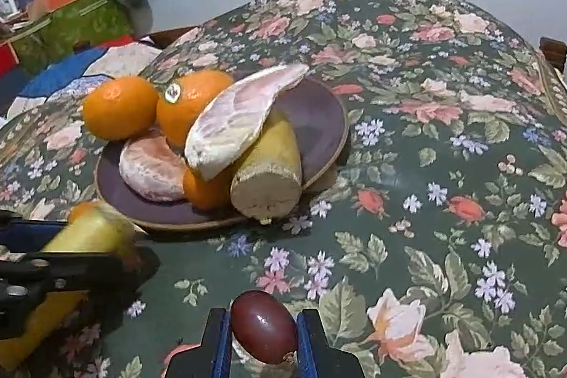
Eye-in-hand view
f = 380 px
Suppose the planner mirrors the frame horizontally. Which side, right or left, holds the dark floral cloth @ (x=485, y=190)? left
Which vertical rule-of-thirds line is the dark floral cloth @ (x=485, y=190) farther from: right or left? left
